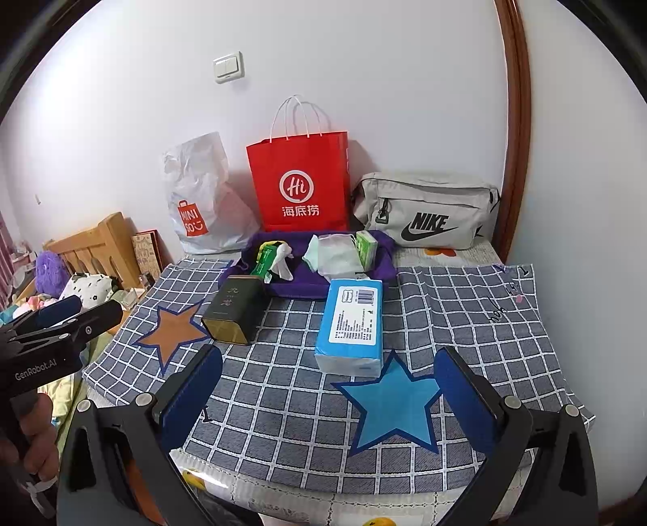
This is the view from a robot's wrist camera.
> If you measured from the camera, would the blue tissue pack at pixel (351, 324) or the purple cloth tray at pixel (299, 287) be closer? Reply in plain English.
Between the blue tissue pack at pixel (351, 324) and the purple cloth tray at pixel (299, 287), the one closer to the camera is the blue tissue pack.
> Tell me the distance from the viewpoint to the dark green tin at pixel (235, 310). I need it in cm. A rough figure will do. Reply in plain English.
The dark green tin at pixel (235, 310) appears at a camera distance of 39 centimeters.
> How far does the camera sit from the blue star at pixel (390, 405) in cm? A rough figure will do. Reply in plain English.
Looking through the camera, the blue star at pixel (390, 405) is about 30 centimeters away.
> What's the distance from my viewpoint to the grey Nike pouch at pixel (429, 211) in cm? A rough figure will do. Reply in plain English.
The distance between the lens and the grey Nike pouch at pixel (429, 211) is 54 centimeters.
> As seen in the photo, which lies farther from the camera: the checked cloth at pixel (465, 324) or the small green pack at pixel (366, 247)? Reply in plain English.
Checking the checked cloth at pixel (465, 324) against the small green pack at pixel (366, 247), the farther from the camera turns out to be the small green pack.
